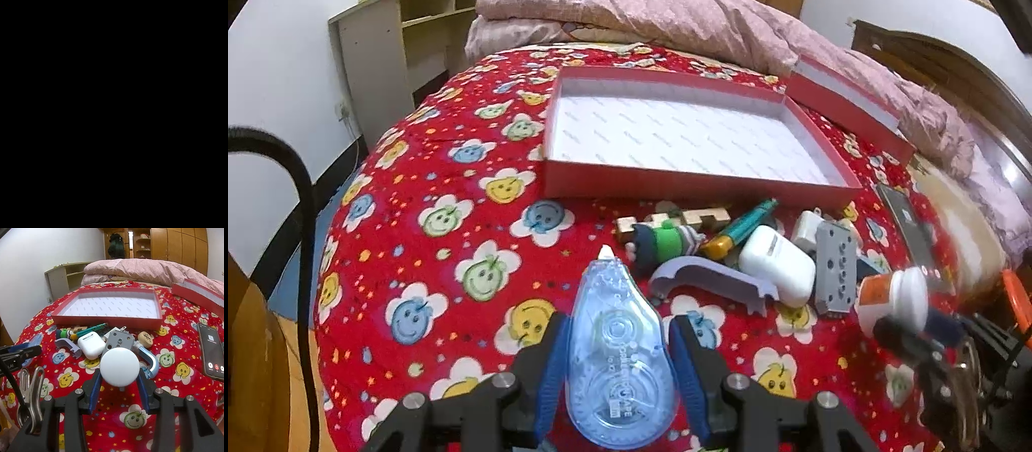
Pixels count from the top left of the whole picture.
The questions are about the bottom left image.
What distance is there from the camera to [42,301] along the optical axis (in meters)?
1.244

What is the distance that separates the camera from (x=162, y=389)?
0.233 feet

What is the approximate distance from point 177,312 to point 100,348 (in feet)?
0.792

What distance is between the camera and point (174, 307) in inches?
11.31

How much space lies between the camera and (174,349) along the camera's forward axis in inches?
6.89

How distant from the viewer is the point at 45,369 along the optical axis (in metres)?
0.178

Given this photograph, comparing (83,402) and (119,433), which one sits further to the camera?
(119,433)

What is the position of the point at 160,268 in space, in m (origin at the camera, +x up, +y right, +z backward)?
(0.553, 0.352, -0.616)

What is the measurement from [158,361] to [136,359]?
0.289 feet

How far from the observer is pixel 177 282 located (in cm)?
56.7

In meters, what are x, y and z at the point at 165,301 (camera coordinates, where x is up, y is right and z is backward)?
(0.132, 0.176, -0.302)

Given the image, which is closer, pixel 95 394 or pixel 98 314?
pixel 95 394

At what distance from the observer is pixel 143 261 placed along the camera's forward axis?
27.13 inches

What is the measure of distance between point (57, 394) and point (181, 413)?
171 mm

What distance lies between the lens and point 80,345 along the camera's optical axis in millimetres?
189

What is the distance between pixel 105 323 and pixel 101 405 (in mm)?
154

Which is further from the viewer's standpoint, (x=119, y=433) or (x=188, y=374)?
(x=188, y=374)
